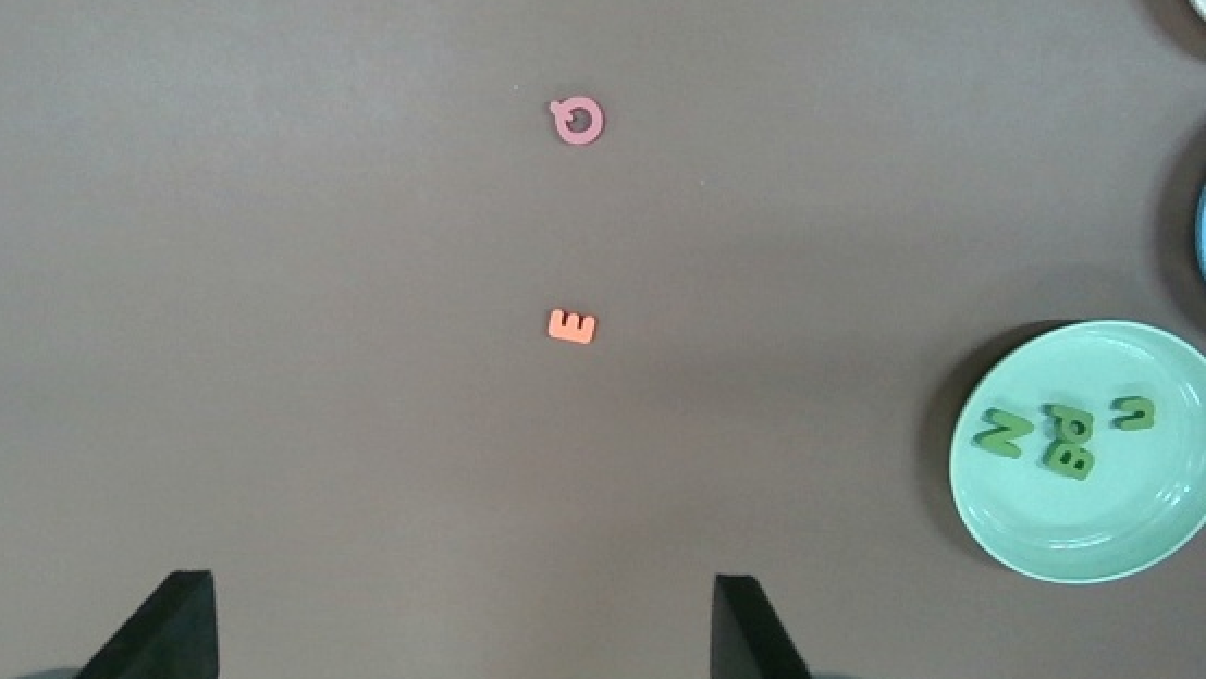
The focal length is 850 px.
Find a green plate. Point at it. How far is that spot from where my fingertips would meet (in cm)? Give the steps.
Where the fingertips would meet: pixel (463, 621), depth ≈ 16.4 cm
Green plate: pixel (1087, 499), depth ≈ 62.6 cm
Forward = object depth − fingertip depth = 62.6 − 16.4 = 46.2 cm
Right of the fingertips ≈ 43.8 cm
Down from the fingertips ≈ 8.5 cm
Total distance = √(forward² + right² + down²) = √(46.2² + 43.8² + 8.5²) = 64.2 cm
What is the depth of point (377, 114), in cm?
59.7
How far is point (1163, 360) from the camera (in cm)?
59.5
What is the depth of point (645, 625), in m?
0.665
